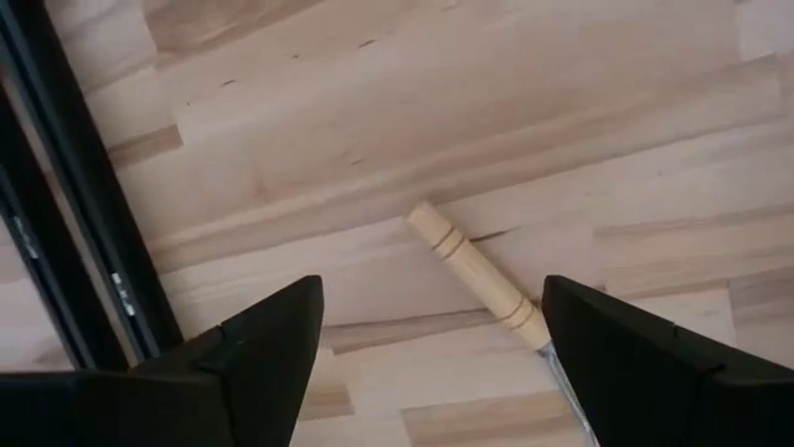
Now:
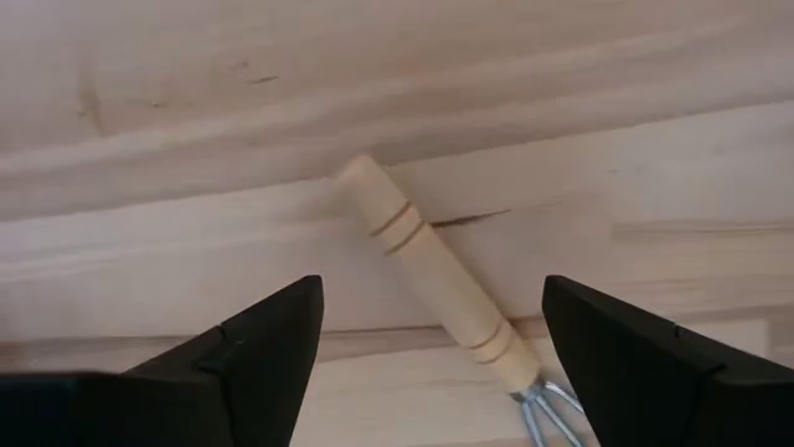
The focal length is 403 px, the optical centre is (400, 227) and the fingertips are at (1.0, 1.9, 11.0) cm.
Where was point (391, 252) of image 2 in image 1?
[443, 260]
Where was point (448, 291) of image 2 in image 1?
[483, 281]
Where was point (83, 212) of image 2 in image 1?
[255, 251]
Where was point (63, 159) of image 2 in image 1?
[245, 220]
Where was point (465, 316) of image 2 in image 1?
[497, 297]
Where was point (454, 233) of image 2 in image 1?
[487, 244]
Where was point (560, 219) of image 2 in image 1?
[557, 228]
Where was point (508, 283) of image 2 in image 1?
[526, 275]
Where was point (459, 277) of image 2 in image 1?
[490, 272]
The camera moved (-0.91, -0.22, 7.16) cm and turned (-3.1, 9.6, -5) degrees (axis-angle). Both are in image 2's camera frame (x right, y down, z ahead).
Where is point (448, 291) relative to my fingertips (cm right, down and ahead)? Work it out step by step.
Match in image 1: (483, 281)
Lens distortion: small
Corrected for the turn = (483, 281) rotated by (3.1, -9.6, 5) degrees = (410, 262)
Parallax in x = 410 - 448 = -38 px
Pixels from centre = 410 - 400 = 10 px
Depth = (focal length * move right - pixels from centre * move ahead) / parallax = (403 * (-0.91) - 10 * 7.16) / (-38) = (-366.73 - 71.6) / (-38) = -438.33 / (-38) = 11.5 cm
Right of the camera = (x - centre x) * depth / focal length = (448 - 400) * 11.5 / 403 = 1.4 cm
Down from the camera = (y - centre y) * depth / focal length = (291 - 227) * 11.5 / 403 = 1.8 cm
From the fingertips = (right, down, depth) - fingertips = (1.4, 1.8, 11.5) - (1.0, 1.9, 11.0) = (0.4, -0.1, 0.5) cm
Between the fingers? maybe
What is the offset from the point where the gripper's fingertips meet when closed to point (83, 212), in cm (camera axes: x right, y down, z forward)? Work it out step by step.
Match in image 1: (255, 251)
Lens distortion: small
Corrected for the turn = (255, 251) rotated by (3.1, -9.6, 5) degrees = (173, 213)
Parallax in x = 173 - 83 = 90 px
Pixels from centre = 173 - 400 = -227 px
Depth = (focal length * move right - pixels from centre * move ahead) / parallax = (403 * (-0.91) - (-227) * 7.16) / 90 = (-366.73 - (-1625.32)) / 90 = 1258.59 / 90 = 14.0 cm
Right of the camera ≈ -11.2 cm
Down from the camera ≈ -0.5 cm
From the fingertips = (right, down, depth) - fingertips = (-11.2, -0.5, 14.0) - (1.0, 1.9, 11.0) = (-12.2, -2.4, 3.0) cm
Between the fingers? no
